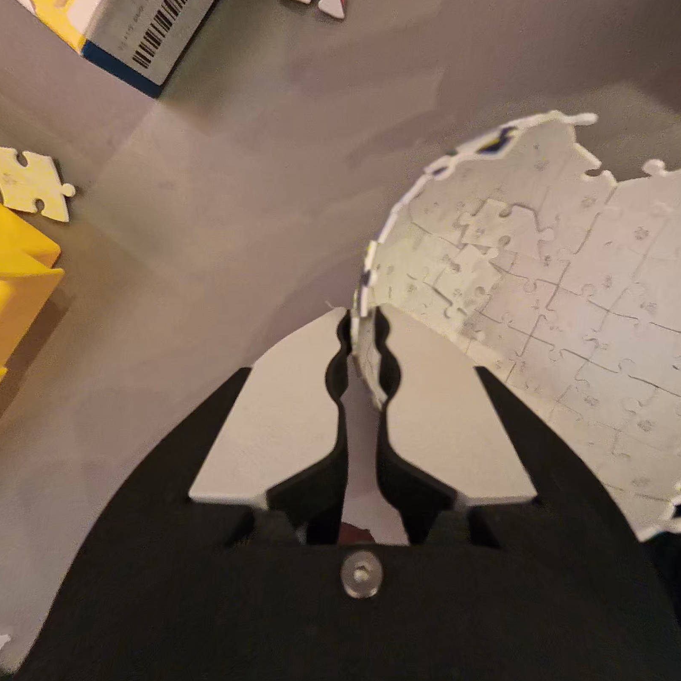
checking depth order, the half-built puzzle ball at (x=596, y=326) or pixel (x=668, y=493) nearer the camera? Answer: Pixel (x=668, y=493)
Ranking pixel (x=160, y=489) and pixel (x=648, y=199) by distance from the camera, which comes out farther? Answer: Pixel (x=648, y=199)
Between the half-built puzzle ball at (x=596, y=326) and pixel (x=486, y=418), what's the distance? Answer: 9.2 cm
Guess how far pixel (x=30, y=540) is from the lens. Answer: 25.0 cm
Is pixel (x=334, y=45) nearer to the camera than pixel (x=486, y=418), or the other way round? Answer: Pixel (x=486, y=418)
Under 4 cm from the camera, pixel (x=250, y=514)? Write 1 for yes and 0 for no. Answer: 0
